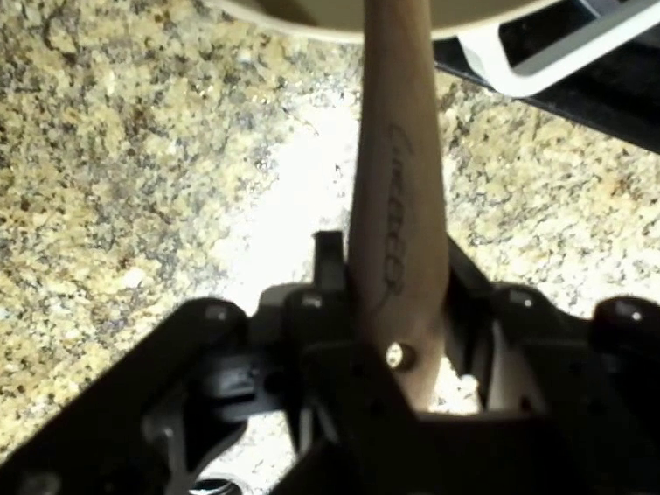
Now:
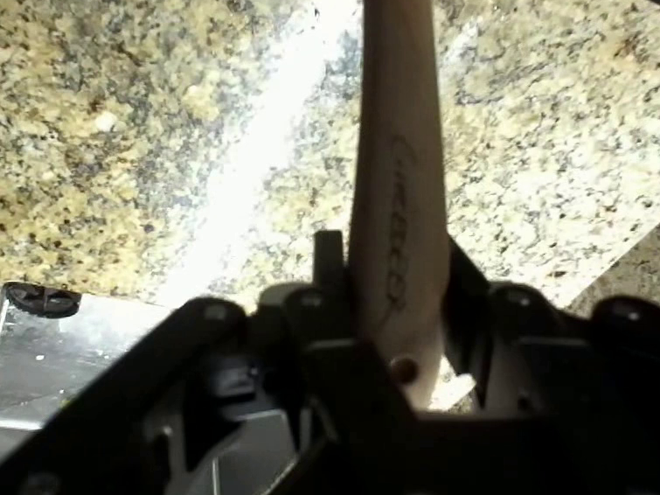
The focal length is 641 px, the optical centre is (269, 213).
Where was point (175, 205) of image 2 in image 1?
hidden
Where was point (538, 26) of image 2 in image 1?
[540, 172]
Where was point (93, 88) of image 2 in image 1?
[124, 247]
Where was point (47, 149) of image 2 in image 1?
[74, 307]
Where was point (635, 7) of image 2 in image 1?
[625, 152]
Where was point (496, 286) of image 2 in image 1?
on the gripper
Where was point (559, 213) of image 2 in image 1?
hidden
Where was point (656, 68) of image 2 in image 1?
[651, 204]
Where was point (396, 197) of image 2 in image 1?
moved
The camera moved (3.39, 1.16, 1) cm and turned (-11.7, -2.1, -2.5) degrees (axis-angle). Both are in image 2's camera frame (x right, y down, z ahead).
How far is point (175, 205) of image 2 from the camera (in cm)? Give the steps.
In image 1: hidden, so can't triangulate
Depth by eye ≈ 49.3 cm
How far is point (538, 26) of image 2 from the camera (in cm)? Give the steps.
In image 1: (540, 172)
Lens distortion: small
With the camera's turn undone = (540, 172) rotated by (11.7, 2.1, 2.5) degrees = (582, 48)
Shift in x = 582 − 538 = 44 px
Pixels from centre = 582 − 269 = 313 px
Depth = (focal length × move right − pixels from centre × move ahead) / shift = (641 × 3.39 − 313 × 1) / 44 = (2172.99 − 313) / 44 = 1859.99 / 44 = 42.3 cm
